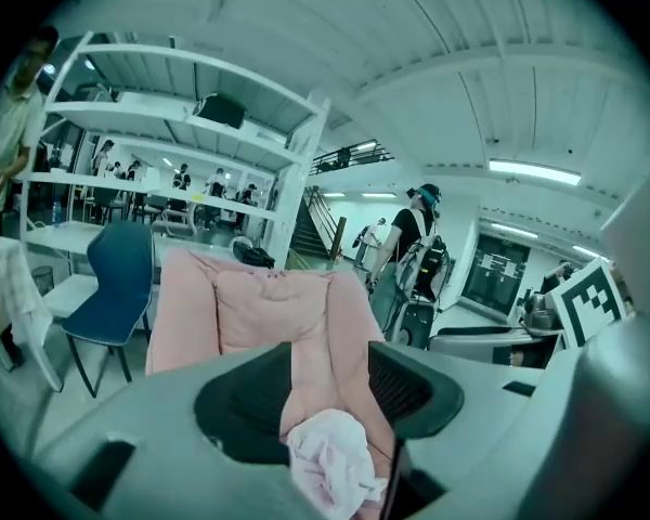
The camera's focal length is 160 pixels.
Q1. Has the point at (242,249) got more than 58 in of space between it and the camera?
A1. No

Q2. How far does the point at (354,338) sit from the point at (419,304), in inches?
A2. Approx. 25.1 in

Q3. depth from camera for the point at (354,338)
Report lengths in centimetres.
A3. Approx. 49.9 cm

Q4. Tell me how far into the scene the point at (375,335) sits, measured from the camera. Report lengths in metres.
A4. Approx. 0.495 m

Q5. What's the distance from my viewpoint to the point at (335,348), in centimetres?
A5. Approx. 50.1 cm

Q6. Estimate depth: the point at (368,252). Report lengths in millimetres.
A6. Approx. 4423 mm

